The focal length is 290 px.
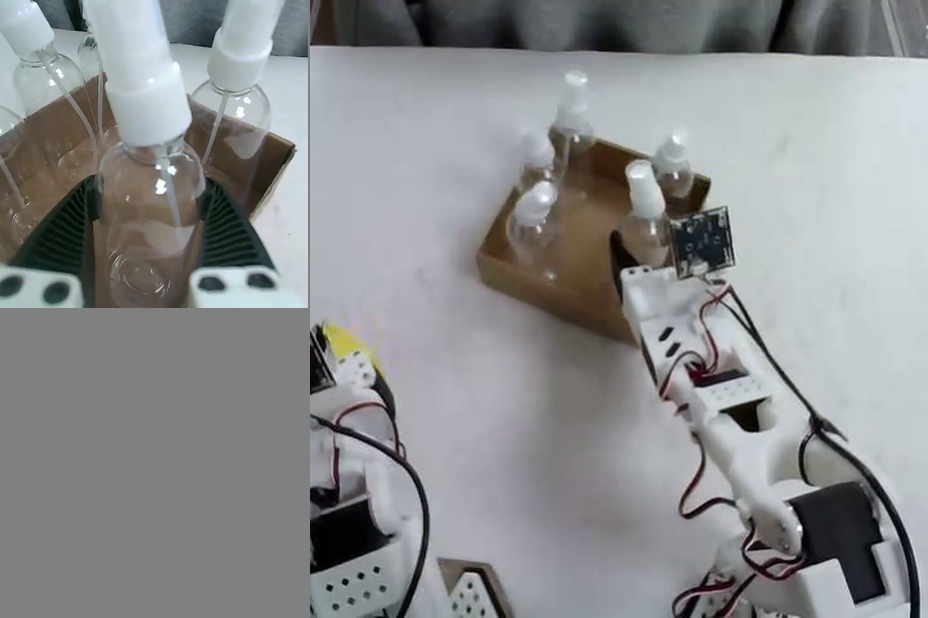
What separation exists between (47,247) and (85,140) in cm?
15.5

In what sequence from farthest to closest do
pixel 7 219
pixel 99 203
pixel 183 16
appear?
pixel 183 16 → pixel 7 219 → pixel 99 203

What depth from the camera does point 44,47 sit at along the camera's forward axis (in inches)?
5.79

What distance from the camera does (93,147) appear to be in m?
0.236

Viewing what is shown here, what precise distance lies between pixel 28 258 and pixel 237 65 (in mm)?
99

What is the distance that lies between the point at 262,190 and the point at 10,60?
1.157ft

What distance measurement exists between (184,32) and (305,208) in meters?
0.266

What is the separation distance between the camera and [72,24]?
44.8cm

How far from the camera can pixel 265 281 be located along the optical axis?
0.076 m

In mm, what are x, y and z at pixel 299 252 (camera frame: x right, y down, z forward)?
(92, 62, 188)

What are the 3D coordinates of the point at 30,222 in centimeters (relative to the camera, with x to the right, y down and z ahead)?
(-8.6, 4.8, 20.2)

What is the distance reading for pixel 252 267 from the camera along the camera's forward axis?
0.082 meters

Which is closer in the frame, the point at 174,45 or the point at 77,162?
the point at 77,162

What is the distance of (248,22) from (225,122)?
55 mm

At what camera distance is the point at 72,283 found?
74 mm

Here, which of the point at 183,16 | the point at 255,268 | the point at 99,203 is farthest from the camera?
the point at 183,16

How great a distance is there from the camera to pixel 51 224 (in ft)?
0.321

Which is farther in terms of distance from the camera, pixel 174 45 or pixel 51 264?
pixel 174 45

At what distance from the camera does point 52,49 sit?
0.509 feet

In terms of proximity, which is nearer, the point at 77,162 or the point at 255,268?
the point at 255,268

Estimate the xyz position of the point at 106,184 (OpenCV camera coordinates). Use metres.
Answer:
(-0.019, 0.012, 0.117)

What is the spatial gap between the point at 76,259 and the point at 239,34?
95mm

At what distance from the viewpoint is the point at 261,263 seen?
0.273ft
